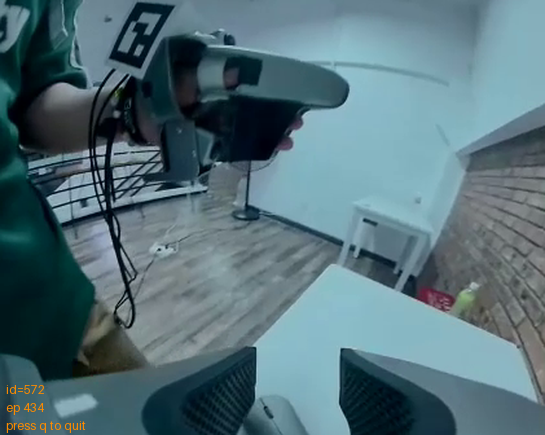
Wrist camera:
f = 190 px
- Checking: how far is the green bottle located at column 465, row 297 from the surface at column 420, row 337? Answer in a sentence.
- It comes to 48.8 centimetres.
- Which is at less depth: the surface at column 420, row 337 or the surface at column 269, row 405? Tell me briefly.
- The surface at column 269, row 405.
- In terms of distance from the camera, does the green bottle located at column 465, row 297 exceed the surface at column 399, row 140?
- No.
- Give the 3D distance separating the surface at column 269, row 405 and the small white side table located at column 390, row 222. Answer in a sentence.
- It's about 129.1 centimetres.
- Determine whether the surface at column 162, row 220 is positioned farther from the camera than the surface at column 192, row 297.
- Yes.
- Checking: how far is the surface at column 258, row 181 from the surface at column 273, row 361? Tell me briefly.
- Somewhere around 277.2 centimetres.
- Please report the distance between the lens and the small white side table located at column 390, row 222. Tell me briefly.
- Roughly 116.4 centimetres.
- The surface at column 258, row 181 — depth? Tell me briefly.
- About 290.0 centimetres from the camera.
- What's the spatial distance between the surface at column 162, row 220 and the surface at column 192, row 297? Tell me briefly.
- About 135.1 centimetres apart.
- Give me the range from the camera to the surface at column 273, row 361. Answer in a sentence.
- Its depth is about 23.2 centimetres.
